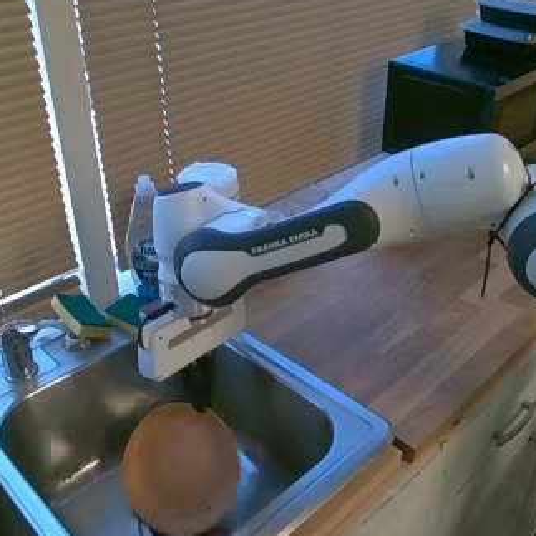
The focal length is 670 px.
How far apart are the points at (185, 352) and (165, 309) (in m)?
0.073
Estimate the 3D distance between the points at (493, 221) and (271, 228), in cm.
25.8
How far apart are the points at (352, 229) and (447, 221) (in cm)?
11.0
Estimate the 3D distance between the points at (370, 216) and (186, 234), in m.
0.265
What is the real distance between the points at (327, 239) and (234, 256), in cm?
11.1
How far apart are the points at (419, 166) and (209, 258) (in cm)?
26.3
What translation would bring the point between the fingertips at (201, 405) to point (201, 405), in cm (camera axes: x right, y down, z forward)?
0.2, -0.4, -1.6
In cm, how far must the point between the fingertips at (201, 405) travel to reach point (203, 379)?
4.9
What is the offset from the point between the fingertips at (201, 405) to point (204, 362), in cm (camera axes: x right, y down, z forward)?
0.7, -7.1, -2.6
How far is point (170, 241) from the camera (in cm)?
89.3
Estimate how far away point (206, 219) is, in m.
0.894
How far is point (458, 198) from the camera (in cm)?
73.8
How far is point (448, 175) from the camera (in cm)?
73.7
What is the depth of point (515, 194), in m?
0.737
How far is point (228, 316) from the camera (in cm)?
101.3
